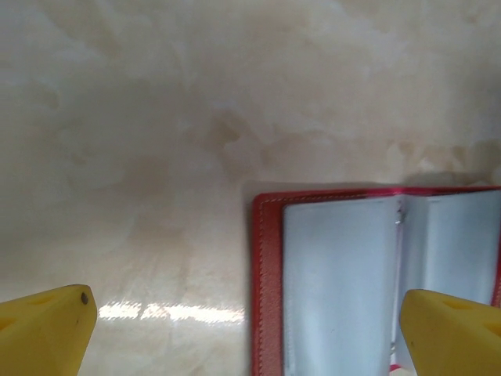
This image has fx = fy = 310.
the red card holder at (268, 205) depth along approach from fingertips: 5 centimeters
finger-to-wallet gap: 6 centimeters
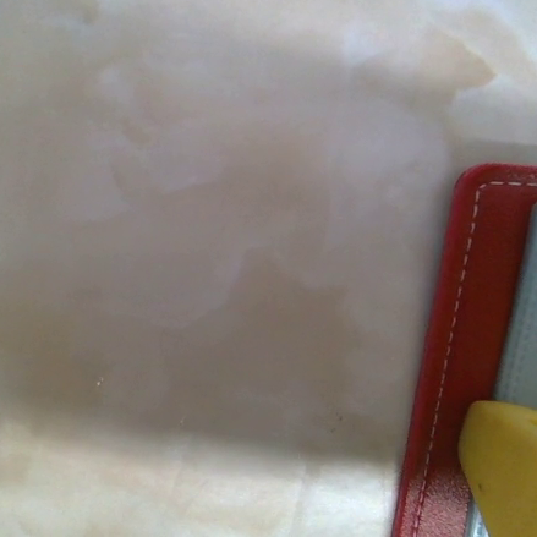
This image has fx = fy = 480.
the red folding wallet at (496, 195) depth along approach from fingertips: 1 centimeter
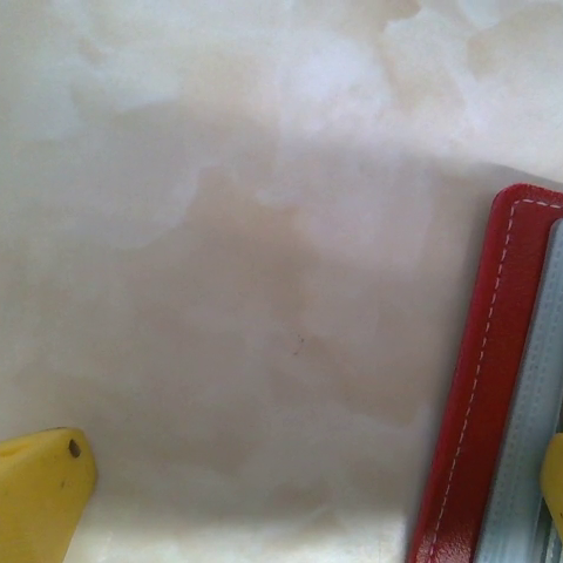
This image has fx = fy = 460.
the red card holder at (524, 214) depth along approach from fingertips: 2 centimeters
